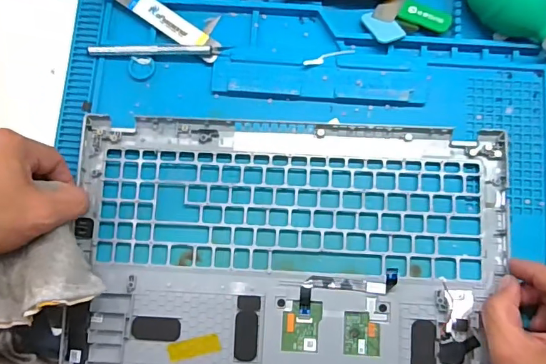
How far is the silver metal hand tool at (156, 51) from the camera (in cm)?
41.8
